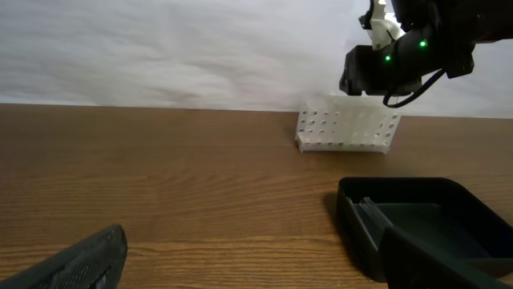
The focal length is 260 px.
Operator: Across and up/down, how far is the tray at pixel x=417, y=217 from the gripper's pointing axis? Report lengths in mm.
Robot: Right: 226 mm; down: 175 mm
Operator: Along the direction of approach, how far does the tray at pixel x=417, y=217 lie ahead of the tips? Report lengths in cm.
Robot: ~21.4 cm
